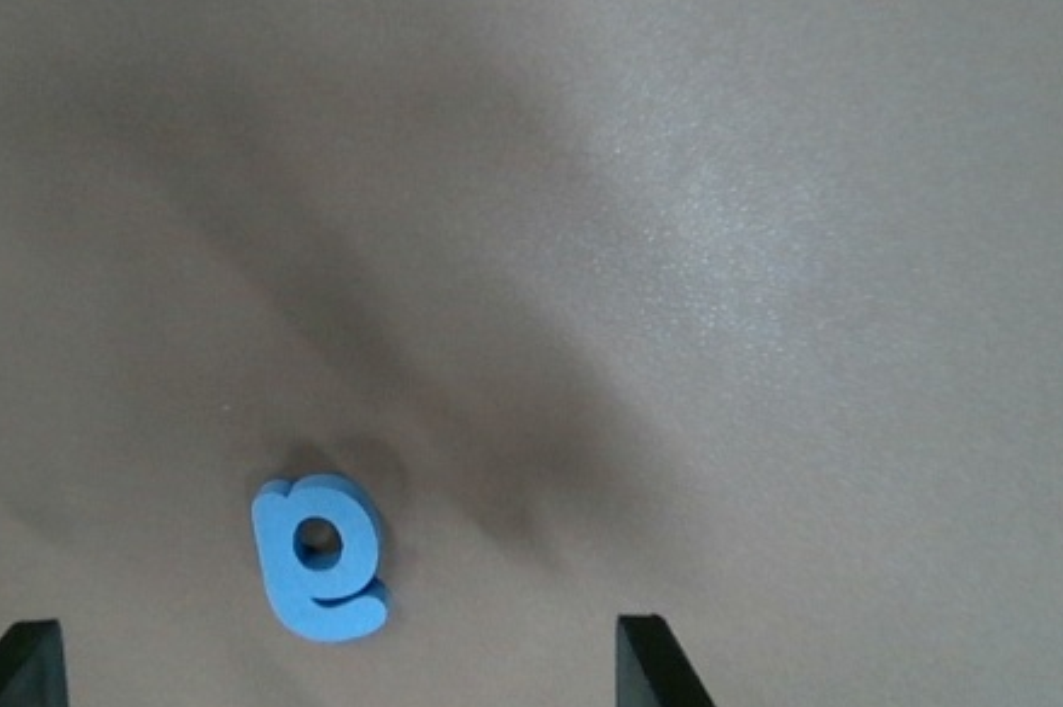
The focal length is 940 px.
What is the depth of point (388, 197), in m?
0.176
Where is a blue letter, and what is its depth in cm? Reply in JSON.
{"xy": [328, 596], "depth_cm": 18.3}
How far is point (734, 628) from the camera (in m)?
0.188
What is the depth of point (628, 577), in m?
0.187
